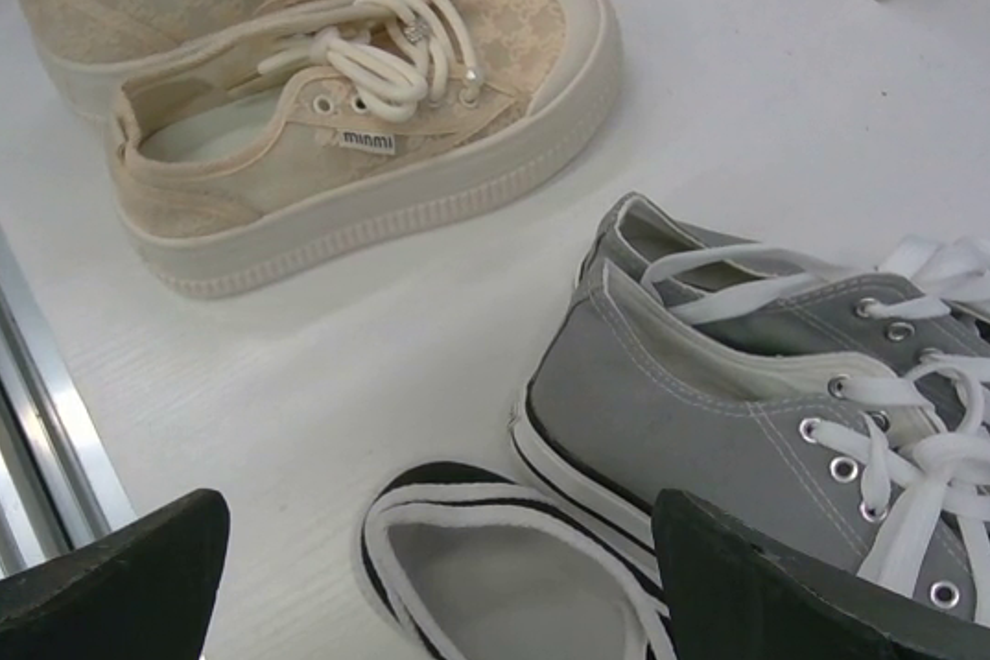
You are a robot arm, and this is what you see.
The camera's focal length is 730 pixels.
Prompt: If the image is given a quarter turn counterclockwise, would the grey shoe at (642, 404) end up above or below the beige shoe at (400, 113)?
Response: Above.

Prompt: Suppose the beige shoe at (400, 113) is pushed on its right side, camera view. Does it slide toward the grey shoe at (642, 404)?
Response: No.

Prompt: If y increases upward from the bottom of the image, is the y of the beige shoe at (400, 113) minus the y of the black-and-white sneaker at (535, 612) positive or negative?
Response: Positive.

